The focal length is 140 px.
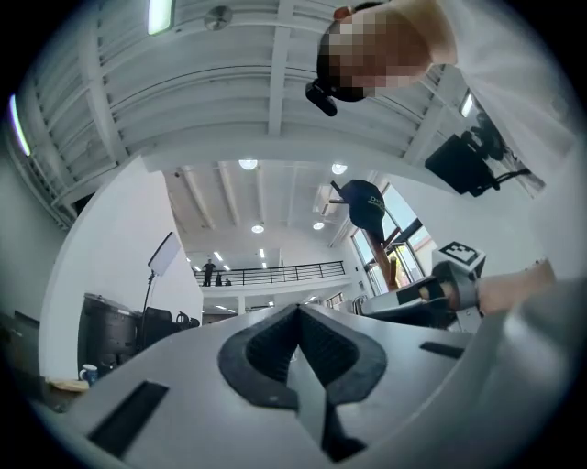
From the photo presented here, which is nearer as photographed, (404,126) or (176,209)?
(404,126)

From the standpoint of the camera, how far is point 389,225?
4860 mm

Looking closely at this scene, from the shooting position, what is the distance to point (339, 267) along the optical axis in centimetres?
720.9

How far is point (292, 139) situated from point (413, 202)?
4166mm

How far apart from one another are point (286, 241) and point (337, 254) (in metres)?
2.992

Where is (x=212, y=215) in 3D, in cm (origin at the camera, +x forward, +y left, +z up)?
(585.6, 389.9, 92.6)

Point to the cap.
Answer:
(367, 201)

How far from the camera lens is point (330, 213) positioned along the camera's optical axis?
21.675 feet

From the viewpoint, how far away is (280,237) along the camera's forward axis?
23.379 feet

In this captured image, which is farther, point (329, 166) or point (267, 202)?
point (267, 202)

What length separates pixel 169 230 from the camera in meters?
2.430

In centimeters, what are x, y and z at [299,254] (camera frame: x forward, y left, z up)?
(712.2, -18.9, -97.9)

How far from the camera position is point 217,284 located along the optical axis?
5.709 meters

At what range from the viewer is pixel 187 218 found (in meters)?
5.678

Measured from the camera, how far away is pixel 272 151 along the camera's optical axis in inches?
49.05

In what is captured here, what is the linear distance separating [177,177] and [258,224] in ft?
13.256

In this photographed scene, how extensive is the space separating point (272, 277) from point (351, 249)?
420.1cm

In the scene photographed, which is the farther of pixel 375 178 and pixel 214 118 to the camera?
pixel 375 178
